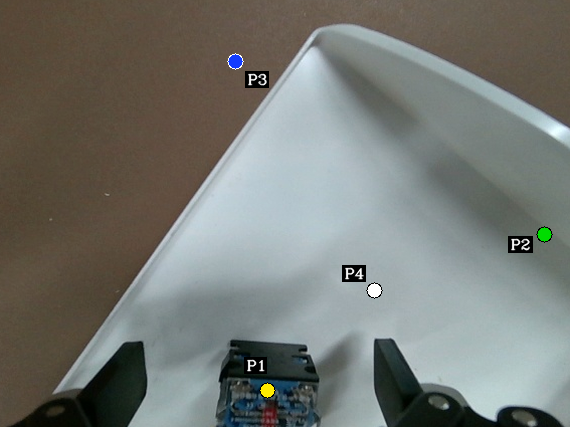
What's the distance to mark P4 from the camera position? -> From the viewpoint of this photo, mark P4 is 171 mm away.
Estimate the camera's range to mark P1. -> In camera coordinates, mark P1 has a depth of 140 mm.
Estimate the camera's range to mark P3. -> In camera coordinates, mark P3 has a depth of 220 mm.
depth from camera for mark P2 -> As far as I can tell, mark P2 is 176 mm from the camera.
